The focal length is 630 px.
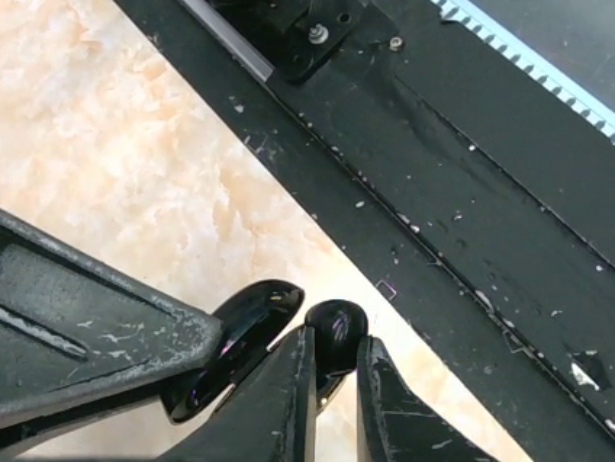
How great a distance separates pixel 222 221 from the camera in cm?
41.3

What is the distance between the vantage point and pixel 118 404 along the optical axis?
18.3 cm

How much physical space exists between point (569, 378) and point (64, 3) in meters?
0.47

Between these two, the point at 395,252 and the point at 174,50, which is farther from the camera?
the point at 174,50

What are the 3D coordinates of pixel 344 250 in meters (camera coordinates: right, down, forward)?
(0.023, 0.012, 0.384)

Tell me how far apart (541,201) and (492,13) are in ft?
0.43

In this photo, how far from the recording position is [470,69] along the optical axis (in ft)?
1.27

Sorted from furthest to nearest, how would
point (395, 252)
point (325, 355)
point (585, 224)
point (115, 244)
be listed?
point (115, 244)
point (395, 252)
point (585, 224)
point (325, 355)

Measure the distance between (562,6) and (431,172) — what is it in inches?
5.16

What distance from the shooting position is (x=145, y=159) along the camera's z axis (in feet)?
1.47

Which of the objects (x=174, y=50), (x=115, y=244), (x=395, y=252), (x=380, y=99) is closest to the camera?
(x=395, y=252)

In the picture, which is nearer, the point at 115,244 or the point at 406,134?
the point at 406,134

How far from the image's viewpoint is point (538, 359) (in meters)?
0.33

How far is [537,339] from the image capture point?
32.9cm

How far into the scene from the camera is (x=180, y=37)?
18.74 inches

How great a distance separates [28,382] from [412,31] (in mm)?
327

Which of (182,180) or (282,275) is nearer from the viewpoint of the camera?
(282,275)

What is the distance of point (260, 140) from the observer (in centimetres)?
42.7

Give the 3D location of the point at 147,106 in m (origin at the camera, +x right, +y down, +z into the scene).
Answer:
(-0.115, -0.088, 0.462)

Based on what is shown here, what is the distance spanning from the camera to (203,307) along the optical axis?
397mm

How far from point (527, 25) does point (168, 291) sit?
0.919ft

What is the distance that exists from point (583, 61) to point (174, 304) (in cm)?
30.6

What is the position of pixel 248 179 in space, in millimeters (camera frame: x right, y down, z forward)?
(-38, -33, 417)
